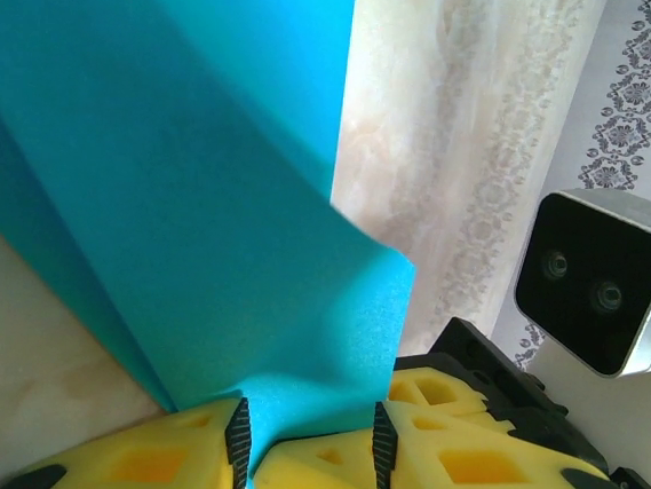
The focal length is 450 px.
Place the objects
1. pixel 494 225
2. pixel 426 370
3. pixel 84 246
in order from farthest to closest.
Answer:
pixel 494 225, pixel 426 370, pixel 84 246

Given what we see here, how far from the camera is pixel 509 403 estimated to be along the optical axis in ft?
0.454

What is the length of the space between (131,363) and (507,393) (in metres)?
0.120

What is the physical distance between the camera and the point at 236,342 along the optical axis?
8.4 centimetres

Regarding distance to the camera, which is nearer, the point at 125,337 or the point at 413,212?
the point at 125,337

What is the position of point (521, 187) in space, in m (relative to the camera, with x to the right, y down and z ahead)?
(0.181, -0.053, 0.423)

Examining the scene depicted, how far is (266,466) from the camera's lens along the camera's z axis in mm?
102

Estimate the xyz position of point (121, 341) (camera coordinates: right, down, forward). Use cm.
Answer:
(-3.2, 1.5, 6.9)

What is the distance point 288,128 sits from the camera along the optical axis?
82mm

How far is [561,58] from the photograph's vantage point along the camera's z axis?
0.394 meters

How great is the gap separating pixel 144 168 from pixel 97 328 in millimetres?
25

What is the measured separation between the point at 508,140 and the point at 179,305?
0.280 metres

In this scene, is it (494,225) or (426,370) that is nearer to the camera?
(426,370)

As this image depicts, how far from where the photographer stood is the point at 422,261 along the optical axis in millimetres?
208

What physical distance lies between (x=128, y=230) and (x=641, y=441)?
0.149 metres

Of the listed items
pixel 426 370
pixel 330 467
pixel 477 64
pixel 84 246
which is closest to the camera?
pixel 84 246

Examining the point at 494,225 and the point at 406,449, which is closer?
the point at 406,449

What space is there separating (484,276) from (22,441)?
0.384m

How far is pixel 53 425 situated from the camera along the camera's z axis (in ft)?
0.206

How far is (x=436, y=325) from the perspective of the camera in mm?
282

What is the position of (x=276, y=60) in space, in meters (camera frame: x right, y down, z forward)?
(-0.008, -0.031, 0.075)

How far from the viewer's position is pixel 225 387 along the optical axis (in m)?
0.087

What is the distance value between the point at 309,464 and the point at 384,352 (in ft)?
0.099
